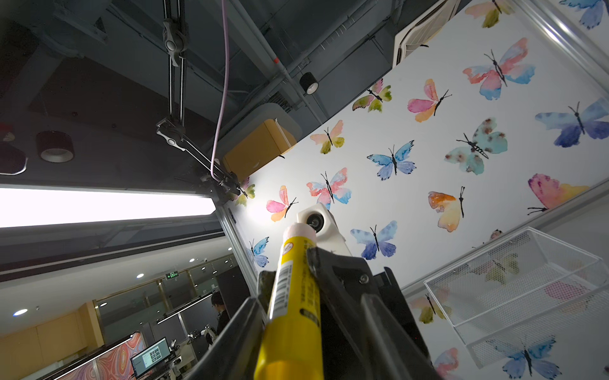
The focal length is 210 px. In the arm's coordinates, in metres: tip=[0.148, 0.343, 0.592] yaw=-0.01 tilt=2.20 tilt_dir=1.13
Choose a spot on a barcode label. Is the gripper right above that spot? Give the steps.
Barcode label: at (284, 279)
Where the gripper would land: (307, 310)
Gap right in the image ≈ -0.004 m
Gap up in the image ≈ 0.011 m
Image right, in the arm's axes = (cos(yaw), sin(yaw)) = (cos(-0.01), sin(-0.01)) = (1.000, -0.010)
Image up, in the arm's axes = (-sin(yaw), cos(yaw)) = (0.010, 1.000)
Move = gap right × image right + gap up × image up = -0.004 × (1.000, -0.010) + 0.011 × (0.010, 1.000) = (-0.004, 0.011) m
Target = tip + move = (0.148, 0.343) + (-0.004, 0.011) = (0.144, 0.354) m
Length of the move = √((-0.004)² + 0.011²) = 0.012 m
Lined up (within 0.02 m)? 0.012 < 0.02, so yes
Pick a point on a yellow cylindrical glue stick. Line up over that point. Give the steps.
Yellow cylindrical glue stick: at (290, 349)
Where the gripper would land: (307, 310)
Gap right in the image ≈ -0.009 m
Gap up in the image ≈ -0.016 m
Image right, in the arm's axes = (cos(yaw), sin(yaw)) = (cos(-0.01), sin(-0.01)) = (1.000, -0.010)
Image up, in the arm's axes = (-sin(yaw), cos(yaw)) = (0.010, 1.000)
Move = gap right × image right + gap up × image up = -0.009 × (1.000, -0.010) + (-0.016) × (0.010, 1.000) = (-0.009, -0.016) m
Target = tip + move = (0.148, 0.343) + (-0.009, -0.016) = (0.139, 0.327) m
Length of the move = √((-0.009)² + (-0.016)²) = 0.018 m
Already lined up (within 0.02 m)? 0.018 < 0.02, so yes
